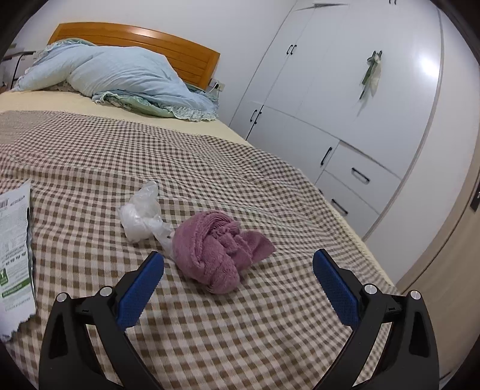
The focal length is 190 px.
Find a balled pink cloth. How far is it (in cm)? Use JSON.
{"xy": [216, 255], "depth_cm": 14.2}
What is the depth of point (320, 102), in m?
0.990
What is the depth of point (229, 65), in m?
1.496
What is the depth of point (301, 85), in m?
1.124
